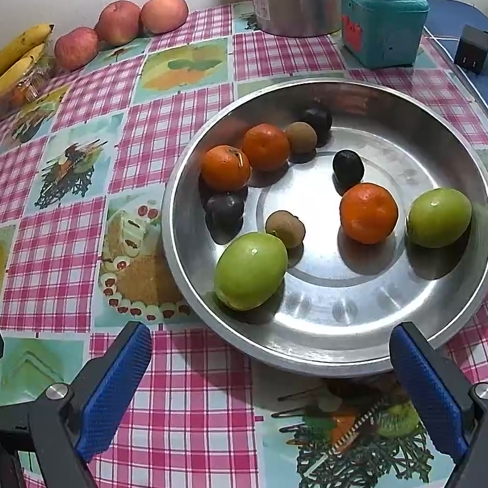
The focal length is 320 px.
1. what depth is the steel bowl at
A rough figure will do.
20 cm
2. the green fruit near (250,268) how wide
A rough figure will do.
4 cm
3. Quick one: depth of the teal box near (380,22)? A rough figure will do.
25 cm
